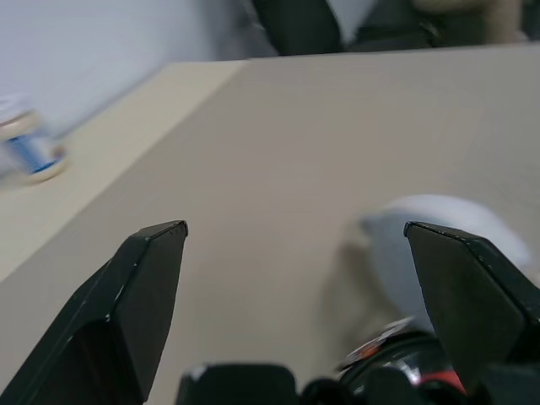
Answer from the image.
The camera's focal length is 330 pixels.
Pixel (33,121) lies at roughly 0.434 m from the camera.
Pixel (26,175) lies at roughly 0.455 m from the camera.
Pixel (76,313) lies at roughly 0.060 m from the camera.
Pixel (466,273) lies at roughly 0.075 m from the camera.
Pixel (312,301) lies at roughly 0.225 m from the camera.
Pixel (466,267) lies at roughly 0.075 m from the camera.
